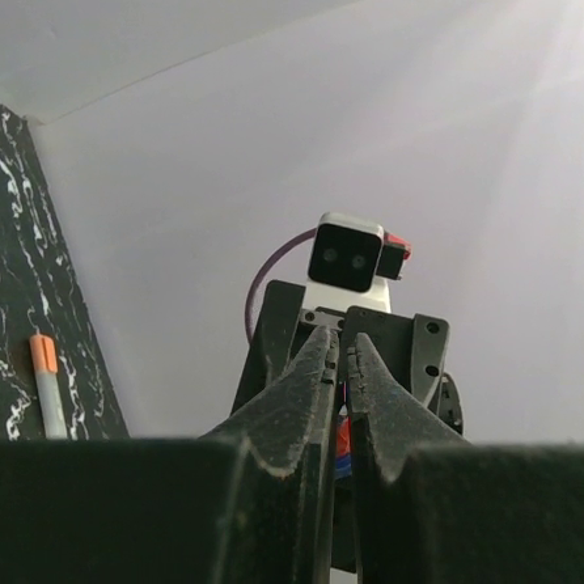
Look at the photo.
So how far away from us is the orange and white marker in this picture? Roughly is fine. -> 598 millimetres.
